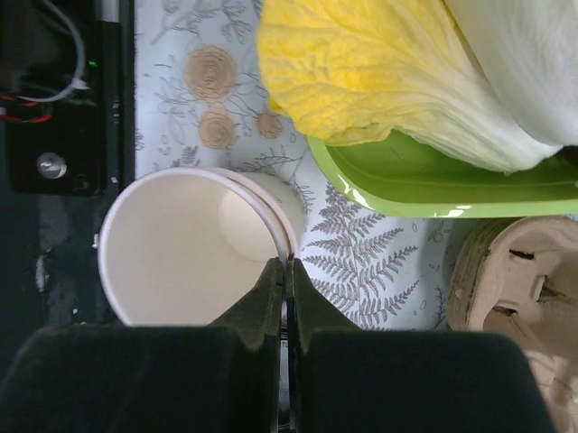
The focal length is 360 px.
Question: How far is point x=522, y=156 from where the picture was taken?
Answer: Estimated at 21 cm.

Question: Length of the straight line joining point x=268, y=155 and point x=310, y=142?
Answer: It comes to 8 cm.

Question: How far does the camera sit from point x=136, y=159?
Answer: Roughly 27 cm from the viewpoint.

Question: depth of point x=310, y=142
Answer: The camera is 19 cm from point x=310, y=142.

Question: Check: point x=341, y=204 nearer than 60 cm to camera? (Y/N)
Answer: Y

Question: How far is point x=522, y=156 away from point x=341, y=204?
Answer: It comes to 12 cm.

